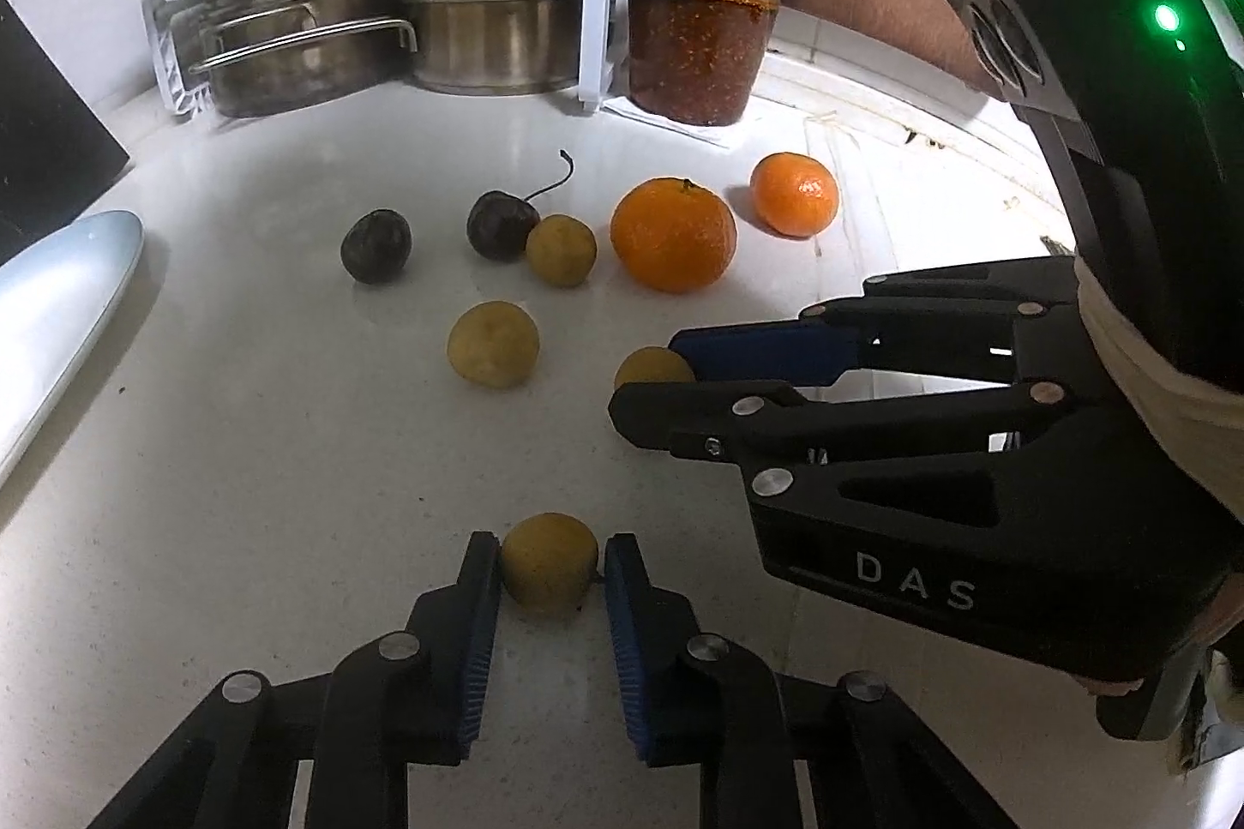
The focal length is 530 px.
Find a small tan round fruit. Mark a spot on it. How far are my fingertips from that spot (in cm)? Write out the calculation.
Where the fingertips would meet: at (550, 552), depth ≈ 13.1 cm
Small tan round fruit: at (494, 341), depth ≈ 15.2 cm
Forward = object depth - fingertip depth = 15.2 - 13.1 = 2.1 cm
Right of the fingertips ≈ -1.7 cm
Down from the fingertips ≈ -5.6 cm
Distance = √(forward² + right² + down²) = √(2.1² + (-1.7)² + (-5.6)²) = 6.2 cm
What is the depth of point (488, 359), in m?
0.15
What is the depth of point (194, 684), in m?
0.10
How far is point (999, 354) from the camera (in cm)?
9.7
